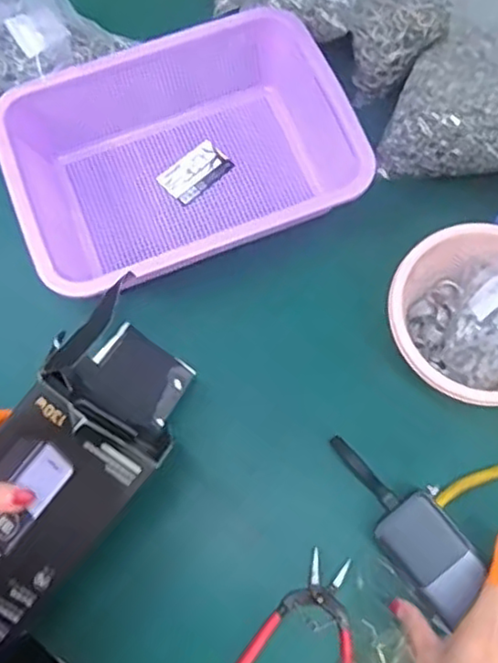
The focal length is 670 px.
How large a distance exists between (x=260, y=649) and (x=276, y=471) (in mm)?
150

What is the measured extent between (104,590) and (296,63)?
0.519 m

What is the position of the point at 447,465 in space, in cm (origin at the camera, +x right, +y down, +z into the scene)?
(17.9, 12.0, 59.6)

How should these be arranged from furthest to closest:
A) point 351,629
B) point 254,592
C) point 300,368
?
1. point 300,368
2. point 254,592
3. point 351,629

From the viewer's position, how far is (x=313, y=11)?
67.0cm

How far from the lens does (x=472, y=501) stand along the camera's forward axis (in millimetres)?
559

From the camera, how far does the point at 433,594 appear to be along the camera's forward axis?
49.6cm

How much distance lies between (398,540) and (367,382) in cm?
17.0

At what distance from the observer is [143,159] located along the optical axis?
0.683 meters

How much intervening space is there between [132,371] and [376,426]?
23.3cm

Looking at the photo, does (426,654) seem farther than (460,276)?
No

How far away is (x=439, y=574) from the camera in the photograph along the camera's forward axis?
0.498 metres

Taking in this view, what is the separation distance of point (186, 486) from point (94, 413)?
7.05 inches

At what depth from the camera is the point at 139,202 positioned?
2.188 feet

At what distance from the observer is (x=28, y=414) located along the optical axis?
0.456 meters

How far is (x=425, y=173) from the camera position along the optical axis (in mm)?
657

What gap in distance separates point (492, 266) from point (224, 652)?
0.395m

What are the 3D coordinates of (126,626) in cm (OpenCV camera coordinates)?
(-10.1, 24.4, 55.9)

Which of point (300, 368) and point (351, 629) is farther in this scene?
point (300, 368)

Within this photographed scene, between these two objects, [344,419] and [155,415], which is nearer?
[155,415]

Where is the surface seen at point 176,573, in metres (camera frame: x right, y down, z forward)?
(-0.062, 0.209, 0.584)

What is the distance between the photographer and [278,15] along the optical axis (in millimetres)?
645

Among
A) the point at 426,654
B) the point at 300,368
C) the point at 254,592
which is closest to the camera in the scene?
the point at 426,654
